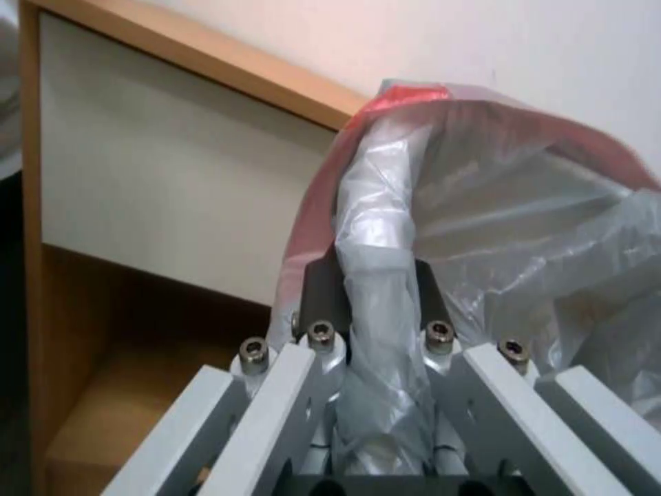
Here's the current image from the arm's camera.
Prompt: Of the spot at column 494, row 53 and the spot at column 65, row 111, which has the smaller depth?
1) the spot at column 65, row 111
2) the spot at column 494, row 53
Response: 1

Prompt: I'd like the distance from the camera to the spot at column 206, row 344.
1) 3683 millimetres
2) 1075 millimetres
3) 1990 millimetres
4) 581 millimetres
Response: 4

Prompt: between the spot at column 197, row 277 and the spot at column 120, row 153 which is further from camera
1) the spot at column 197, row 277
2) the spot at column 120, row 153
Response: 1

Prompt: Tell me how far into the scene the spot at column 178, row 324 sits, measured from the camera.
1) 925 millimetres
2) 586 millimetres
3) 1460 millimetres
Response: 2

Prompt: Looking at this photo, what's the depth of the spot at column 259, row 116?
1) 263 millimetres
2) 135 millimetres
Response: 1

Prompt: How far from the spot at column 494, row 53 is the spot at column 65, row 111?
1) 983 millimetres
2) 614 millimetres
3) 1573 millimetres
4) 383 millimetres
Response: 2

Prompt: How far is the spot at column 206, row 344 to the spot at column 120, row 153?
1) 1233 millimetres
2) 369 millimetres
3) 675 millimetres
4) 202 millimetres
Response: 2

